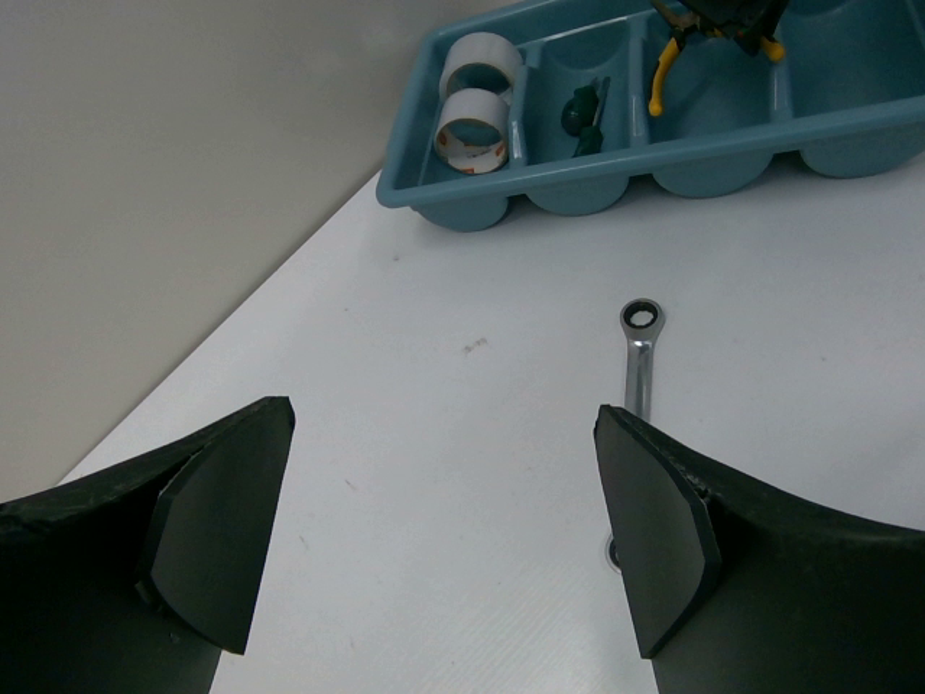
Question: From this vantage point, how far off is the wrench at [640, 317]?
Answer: ~499 mm.

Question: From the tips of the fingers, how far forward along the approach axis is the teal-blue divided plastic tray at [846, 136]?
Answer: ~322 mm.

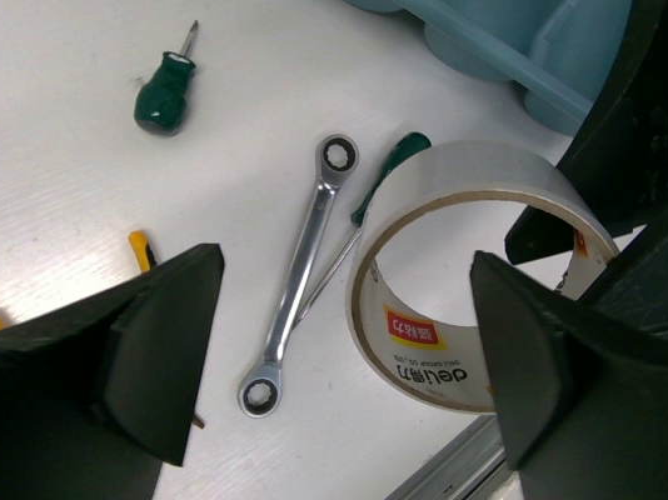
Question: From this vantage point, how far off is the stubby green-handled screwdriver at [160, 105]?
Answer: ~341 mm.

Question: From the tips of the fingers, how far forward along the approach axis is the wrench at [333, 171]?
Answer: ~197 mm.

